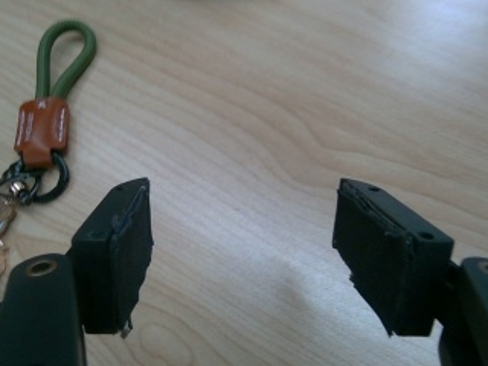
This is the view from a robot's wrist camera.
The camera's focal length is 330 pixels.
width of the orange leather tag near column 43, row 122 in scene (mm) = 26
the orange leather tag near column 43, row 122 depth value (mm) = 171
